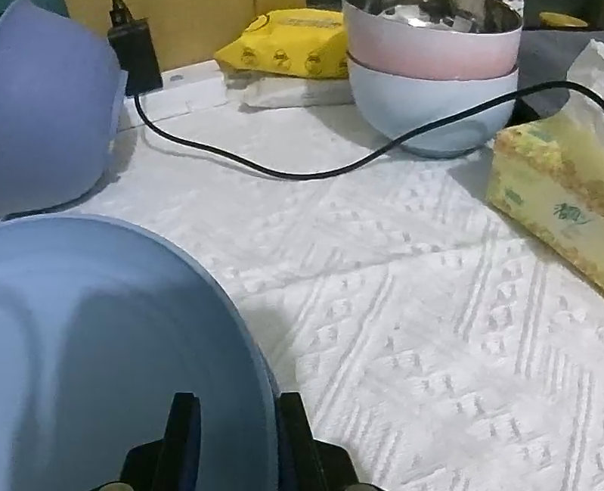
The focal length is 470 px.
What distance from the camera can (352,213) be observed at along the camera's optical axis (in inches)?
10.60

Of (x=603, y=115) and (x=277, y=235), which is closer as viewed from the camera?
(x=603, y=115)

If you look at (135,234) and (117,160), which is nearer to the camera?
(135,234)

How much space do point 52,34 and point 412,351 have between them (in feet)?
0.878

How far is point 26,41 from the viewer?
0.723ft

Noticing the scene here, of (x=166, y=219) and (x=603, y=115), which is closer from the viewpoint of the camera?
(x=603, y=115)

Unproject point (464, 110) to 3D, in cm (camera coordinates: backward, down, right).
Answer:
(-25.9, -8.0, 9.8)

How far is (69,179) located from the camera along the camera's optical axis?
0.885 feet

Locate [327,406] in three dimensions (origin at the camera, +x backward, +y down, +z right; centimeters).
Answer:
(-17.5, 6.2, 1.1)

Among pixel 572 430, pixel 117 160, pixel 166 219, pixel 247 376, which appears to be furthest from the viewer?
pixel 117 160

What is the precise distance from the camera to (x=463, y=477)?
0.146 metres

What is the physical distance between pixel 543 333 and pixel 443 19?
22.1cm

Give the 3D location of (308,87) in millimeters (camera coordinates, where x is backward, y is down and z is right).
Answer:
(-383, -135, 8)

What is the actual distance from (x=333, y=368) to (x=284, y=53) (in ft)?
0.953

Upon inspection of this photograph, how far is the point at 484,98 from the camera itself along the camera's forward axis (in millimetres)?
256

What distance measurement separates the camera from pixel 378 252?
241mm

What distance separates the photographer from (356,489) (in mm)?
77

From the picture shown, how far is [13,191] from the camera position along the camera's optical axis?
0.813 feet

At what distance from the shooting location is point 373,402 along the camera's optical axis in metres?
0.174

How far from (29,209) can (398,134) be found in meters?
0.252

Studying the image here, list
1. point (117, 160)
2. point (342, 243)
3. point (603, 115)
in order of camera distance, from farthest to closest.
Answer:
point (117, 160)
point (342, 243)
point (603, 115)

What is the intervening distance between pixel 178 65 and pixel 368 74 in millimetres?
251

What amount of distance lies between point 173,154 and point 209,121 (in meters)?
0.057
